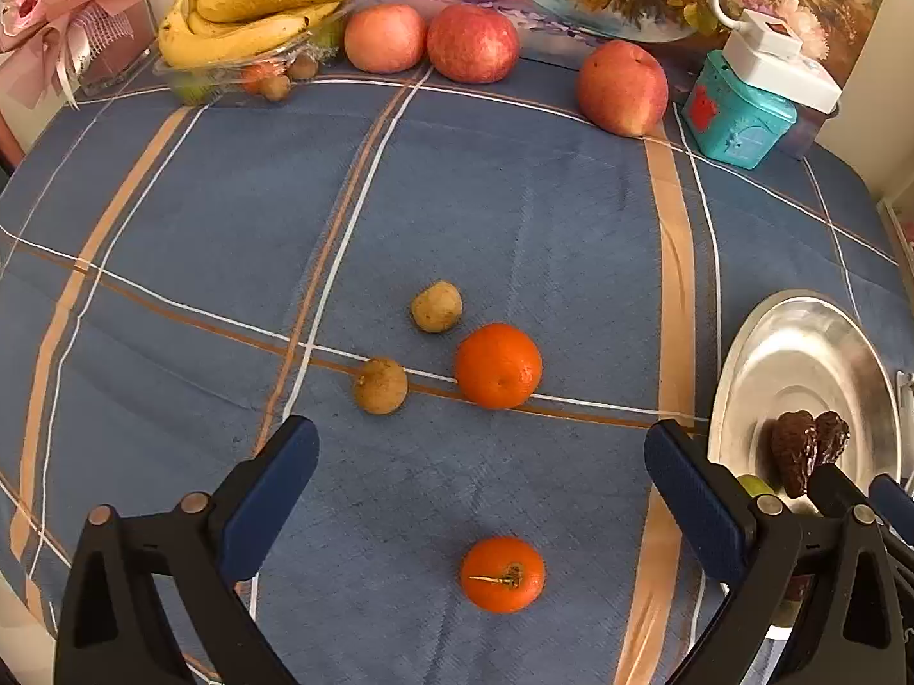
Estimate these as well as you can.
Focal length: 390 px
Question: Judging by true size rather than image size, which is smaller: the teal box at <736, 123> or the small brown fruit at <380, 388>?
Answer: small brown fruit

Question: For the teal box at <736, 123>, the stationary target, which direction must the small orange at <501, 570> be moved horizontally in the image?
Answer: right

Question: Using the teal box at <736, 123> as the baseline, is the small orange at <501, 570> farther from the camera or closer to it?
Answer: closer

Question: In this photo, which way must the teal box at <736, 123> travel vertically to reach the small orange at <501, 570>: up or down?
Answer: down

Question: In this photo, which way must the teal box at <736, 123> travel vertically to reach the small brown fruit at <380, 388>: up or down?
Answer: down

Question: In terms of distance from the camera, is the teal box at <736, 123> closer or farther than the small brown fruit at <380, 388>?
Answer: farther

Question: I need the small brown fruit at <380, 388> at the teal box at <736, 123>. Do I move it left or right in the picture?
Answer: right

